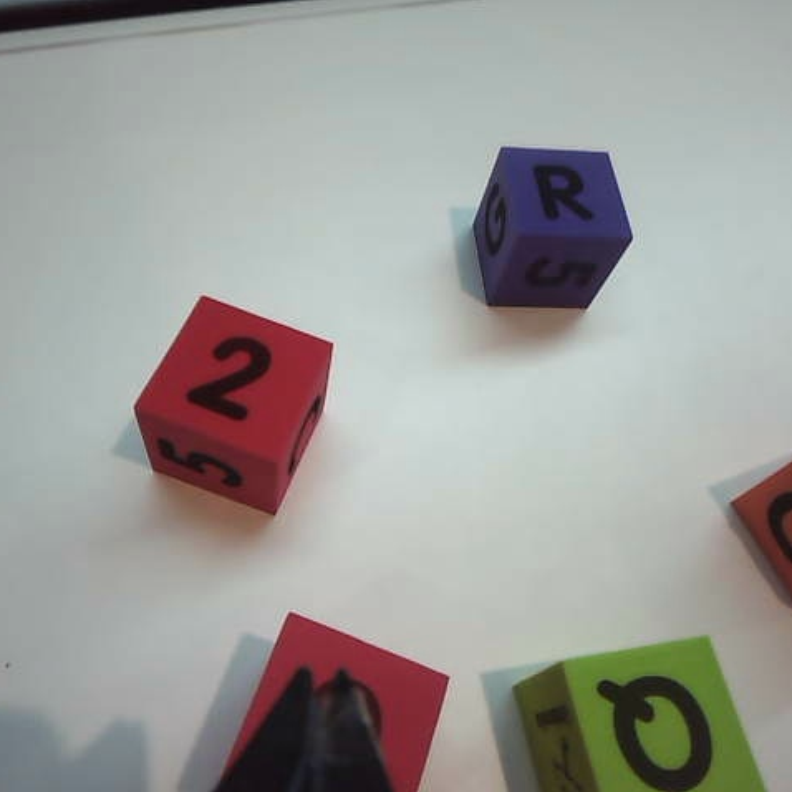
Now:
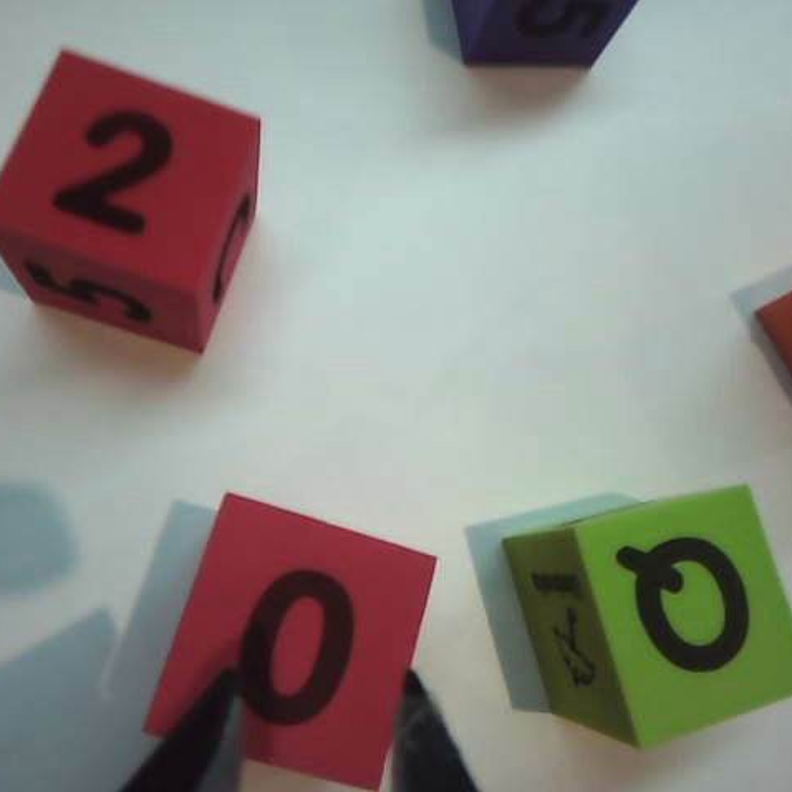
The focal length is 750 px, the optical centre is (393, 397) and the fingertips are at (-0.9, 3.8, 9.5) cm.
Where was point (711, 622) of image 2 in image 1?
[679, 750]
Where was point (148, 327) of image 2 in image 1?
[237, 492]
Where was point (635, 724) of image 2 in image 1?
out of view
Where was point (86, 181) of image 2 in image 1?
[210, 383]
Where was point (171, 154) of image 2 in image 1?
[269, 366]
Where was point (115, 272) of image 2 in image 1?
[222, 446]
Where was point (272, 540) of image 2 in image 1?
[321, 654]
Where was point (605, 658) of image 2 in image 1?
[589, 779]
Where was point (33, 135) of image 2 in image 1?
[178, 352]
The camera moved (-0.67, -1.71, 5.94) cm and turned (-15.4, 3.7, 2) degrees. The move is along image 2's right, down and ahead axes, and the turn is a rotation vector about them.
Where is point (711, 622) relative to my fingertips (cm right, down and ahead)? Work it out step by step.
Match in image 1: (679, 750)
Lens distortion: small
Corrected for the turn = (679, 750) rotated by (15.4, -3.7, -2) degrees = (612, 514)
Shift in y = 514 - 622 = -108 px
Pixels from centre = 514 - 397 = 117 px
Depth = (focal length * move down - pixels from centre * move ahead) / shift = (750 * (-1.71) - 117 * 5.94) / (-108) = (-1282.5 - 694.98) / (-108) = -1977.48 / (-108) = 18.3 cm
Right of the camera = (x - centre x) * depth / focal length = (711 - 393) * 18.3 / 750 = 7.8 cm
Down from the camera = (y - centre y) * depth / focal length = (622 - 397) * 18.3 / 750 = 5.5 cm
Offset = (right, down, depth) - fingertips = (7.8, 5.5, 18.3) - (-0.9, 3.8, 9.5) = (8.7, 1.7, 8.8) cm
Between the fingers? no
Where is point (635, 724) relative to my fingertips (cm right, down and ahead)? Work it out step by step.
Match in image 1: out of view, so can't triangulate
Depth by eye: about 17.1 cm
Right of the camera = (x - centre x) * depth / focal length = (635 - 393) * 17.1 / 750 = 5.5 cm
Down from the camera = (y - centre y) * depth / focal length = (724 - 397) * 17.1 / 750 = 7.5 cm
Offset = (right, down, depth) - fingertips = (5.5, 7.5, 17.1) - (-0.9, 3.8, 9.5) = (6.4, 3.7, 7.6) cm
Between the fingers? no
